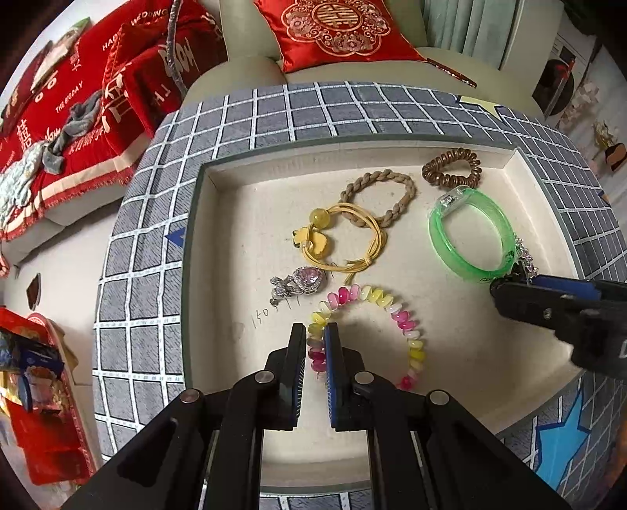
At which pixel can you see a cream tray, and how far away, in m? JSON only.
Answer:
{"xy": [220, 243], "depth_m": 0.165}

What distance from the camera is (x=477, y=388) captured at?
4.68 inches

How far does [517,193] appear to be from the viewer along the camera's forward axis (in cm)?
17.4

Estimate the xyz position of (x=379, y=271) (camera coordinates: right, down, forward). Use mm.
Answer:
(40, 2, 151)

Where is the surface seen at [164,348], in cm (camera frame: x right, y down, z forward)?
(-11.2, 5.9, 14.6)

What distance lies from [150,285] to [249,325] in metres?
0.10

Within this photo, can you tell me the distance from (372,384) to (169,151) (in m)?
0.30

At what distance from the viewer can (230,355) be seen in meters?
0.14

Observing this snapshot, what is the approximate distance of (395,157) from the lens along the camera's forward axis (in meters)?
0.17

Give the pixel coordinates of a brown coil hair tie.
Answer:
[451, 169]

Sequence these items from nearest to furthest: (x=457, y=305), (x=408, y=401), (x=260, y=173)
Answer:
(x=408, y=401)
(x=457, y=305)
(x=260, y=173)

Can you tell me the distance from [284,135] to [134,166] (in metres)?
0.67

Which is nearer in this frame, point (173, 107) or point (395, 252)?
point (395, 252)

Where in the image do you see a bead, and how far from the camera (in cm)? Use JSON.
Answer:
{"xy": [319, 217], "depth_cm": 15.6}

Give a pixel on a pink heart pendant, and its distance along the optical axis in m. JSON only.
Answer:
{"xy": [302, 281], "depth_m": 0.144}

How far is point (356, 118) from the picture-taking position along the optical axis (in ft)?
0.71

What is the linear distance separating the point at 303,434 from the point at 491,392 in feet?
0.42

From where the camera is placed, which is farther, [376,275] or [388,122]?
[388,122]

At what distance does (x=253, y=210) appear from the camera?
0.572 ft

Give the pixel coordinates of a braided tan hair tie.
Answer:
[380,196]

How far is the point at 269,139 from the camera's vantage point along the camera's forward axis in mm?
210

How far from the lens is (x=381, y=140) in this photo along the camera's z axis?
160 mm

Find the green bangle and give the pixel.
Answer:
(470, 235)
